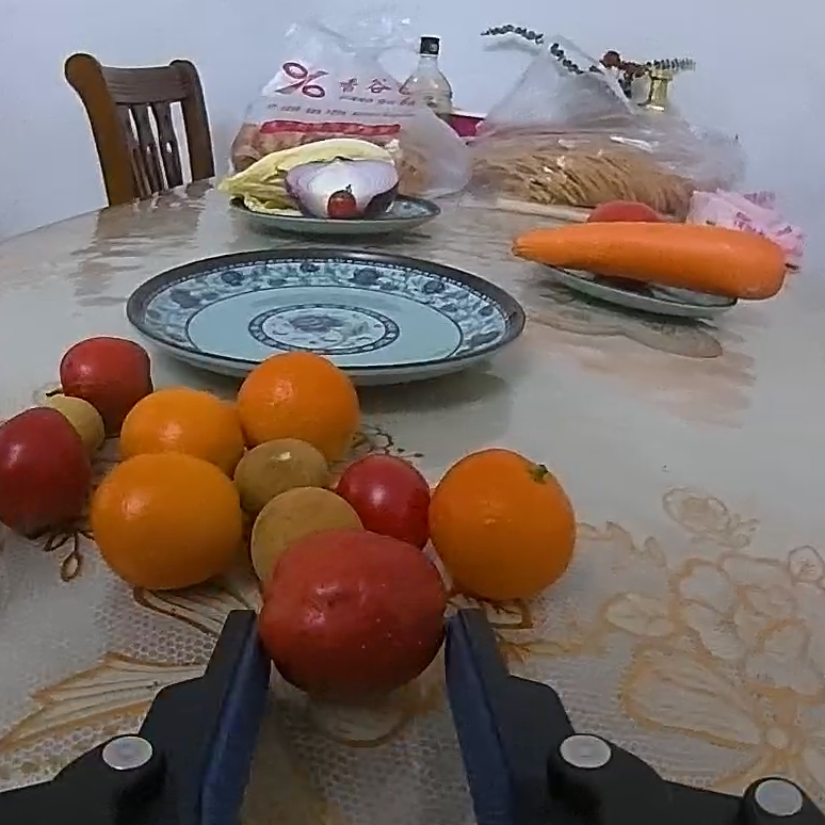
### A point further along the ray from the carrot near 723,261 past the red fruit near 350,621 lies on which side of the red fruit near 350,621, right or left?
Left

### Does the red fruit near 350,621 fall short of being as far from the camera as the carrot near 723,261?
Yes

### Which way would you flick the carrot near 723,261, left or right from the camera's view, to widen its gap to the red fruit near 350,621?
Right

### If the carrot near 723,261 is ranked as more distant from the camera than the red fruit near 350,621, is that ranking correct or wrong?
Correct

